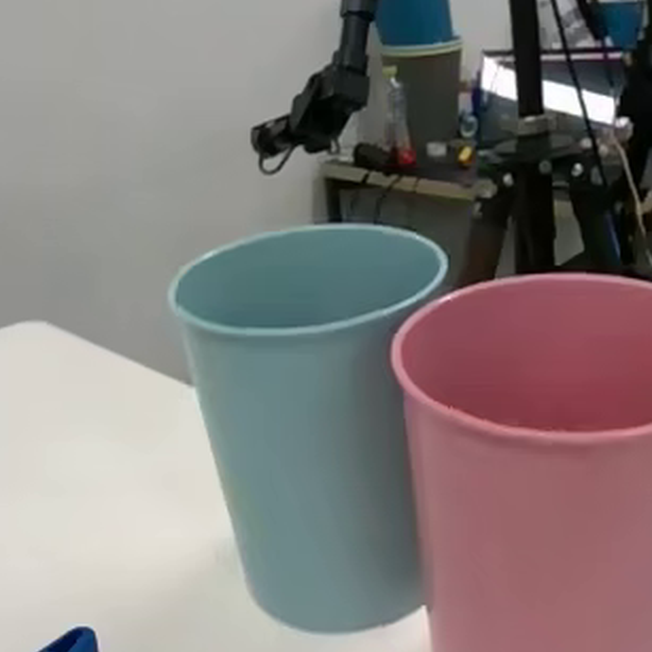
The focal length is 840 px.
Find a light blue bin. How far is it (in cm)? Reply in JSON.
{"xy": [300, 404], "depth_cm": 44.9}
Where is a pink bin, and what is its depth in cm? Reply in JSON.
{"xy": [570, 478], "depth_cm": 33.4}
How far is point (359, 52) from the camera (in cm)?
89.1
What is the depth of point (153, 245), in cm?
170.2
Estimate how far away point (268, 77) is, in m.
1.80
